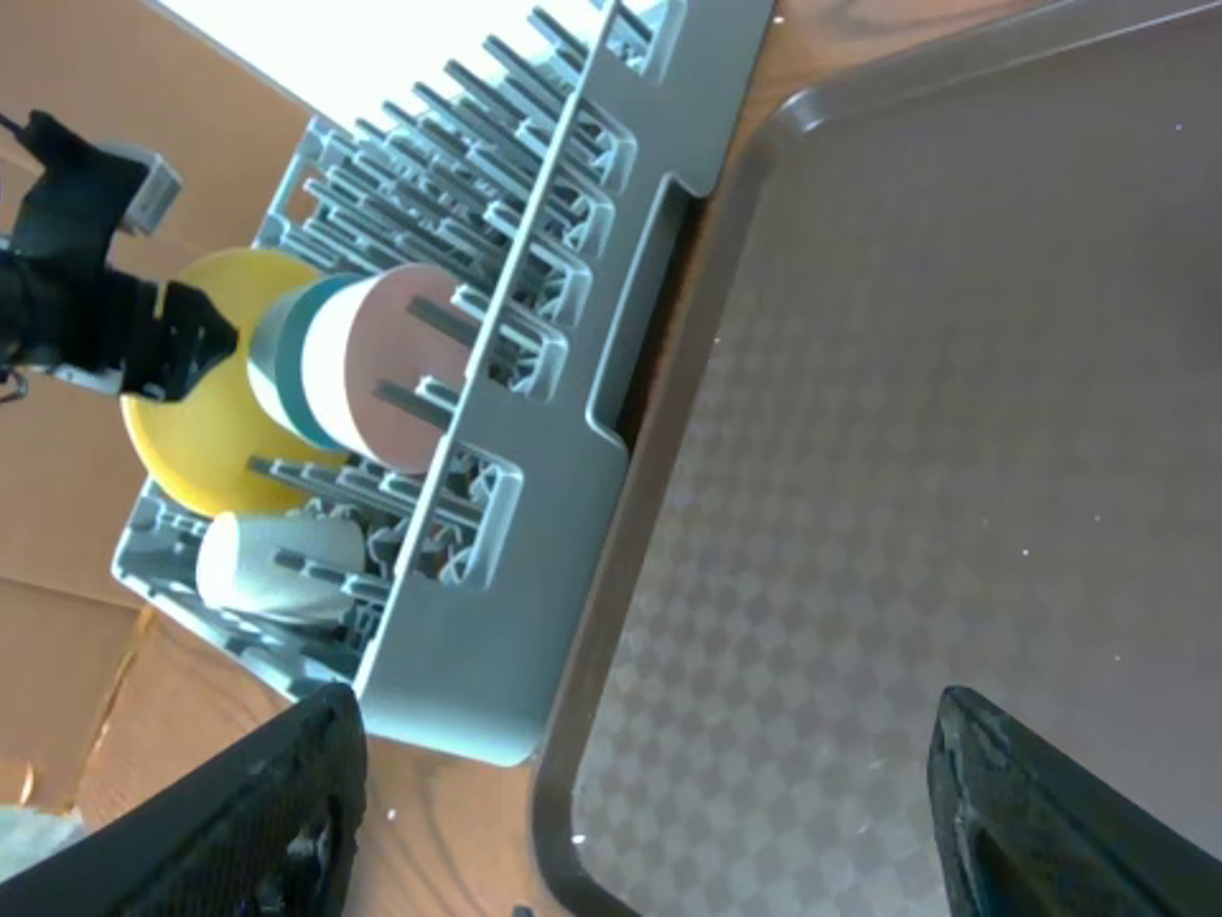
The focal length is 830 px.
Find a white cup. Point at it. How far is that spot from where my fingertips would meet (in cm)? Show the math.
Where the fingertips would meet: at (635, 758), depth ≈ 9.5 cm
White cup: at (245, 584), depth ≈ 50.0 cm
Ahead = object depth - fingertip depth = 50.0 - 9.5 = 40.5 cm
Right of the fingertips ≈ -23.8 cm
Down from the fingertips ≈ 4.4 cm
Total distance = √(ahead² + right² + down²) = √(40.5² + (-23.8)² + 4.4²) = 47.2 cm
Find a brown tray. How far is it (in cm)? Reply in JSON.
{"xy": [1042, 467], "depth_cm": 28.0}
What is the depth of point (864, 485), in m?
0.33
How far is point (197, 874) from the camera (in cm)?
6.3
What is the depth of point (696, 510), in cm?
38.3
